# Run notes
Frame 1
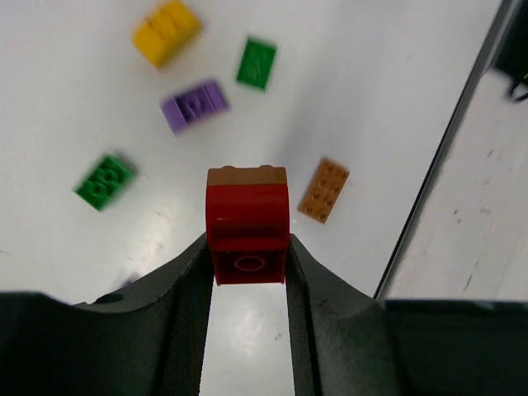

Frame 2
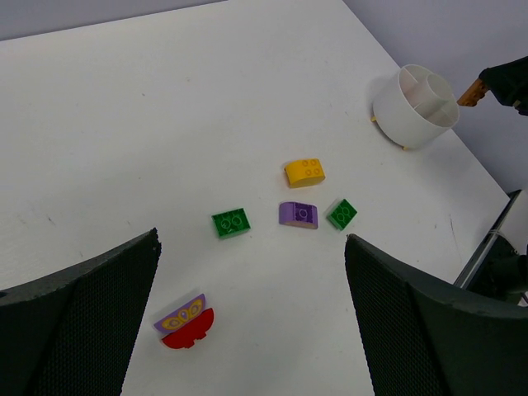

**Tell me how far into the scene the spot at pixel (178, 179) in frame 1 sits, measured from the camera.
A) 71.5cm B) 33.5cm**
B

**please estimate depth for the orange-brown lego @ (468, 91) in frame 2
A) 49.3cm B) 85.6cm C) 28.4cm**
A

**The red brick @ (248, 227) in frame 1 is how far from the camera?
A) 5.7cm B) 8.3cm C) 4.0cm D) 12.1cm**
D

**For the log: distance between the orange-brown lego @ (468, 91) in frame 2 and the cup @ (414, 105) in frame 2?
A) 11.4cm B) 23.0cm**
A

